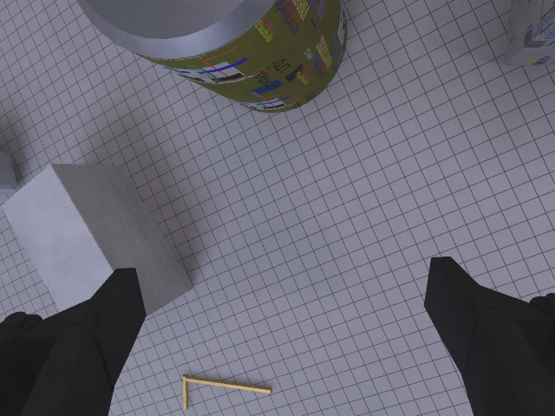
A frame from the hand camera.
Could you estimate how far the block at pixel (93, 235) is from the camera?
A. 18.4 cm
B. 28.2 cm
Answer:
A. 18.4 cm
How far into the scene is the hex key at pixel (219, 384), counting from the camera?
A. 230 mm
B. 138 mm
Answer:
A. 230 mm
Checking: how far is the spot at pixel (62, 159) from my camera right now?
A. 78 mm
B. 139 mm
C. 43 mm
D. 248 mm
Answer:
D. 248 mm
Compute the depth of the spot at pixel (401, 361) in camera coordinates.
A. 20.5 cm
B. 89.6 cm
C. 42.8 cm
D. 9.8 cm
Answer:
A. 20.5 cm
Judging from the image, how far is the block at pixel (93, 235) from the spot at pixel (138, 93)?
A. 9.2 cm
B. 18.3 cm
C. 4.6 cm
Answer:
A. 9.2 cm
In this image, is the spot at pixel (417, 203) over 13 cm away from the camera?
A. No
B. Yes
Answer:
B. Yes
